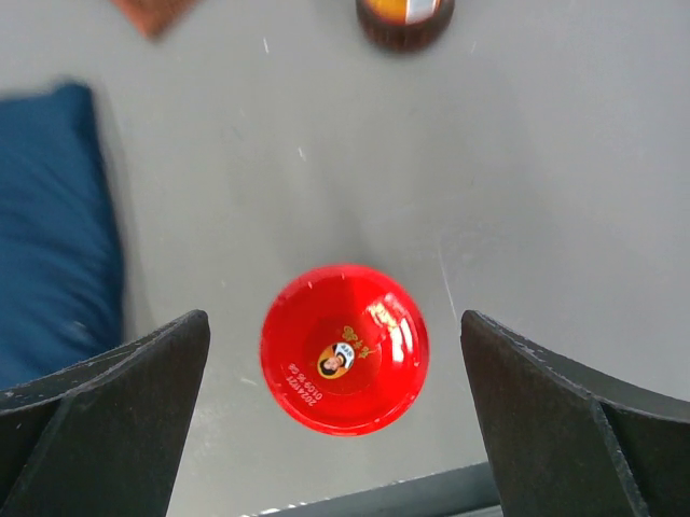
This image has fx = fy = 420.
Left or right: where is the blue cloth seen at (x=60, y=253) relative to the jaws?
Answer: Left, I think.
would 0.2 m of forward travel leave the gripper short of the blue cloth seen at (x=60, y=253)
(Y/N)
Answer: N
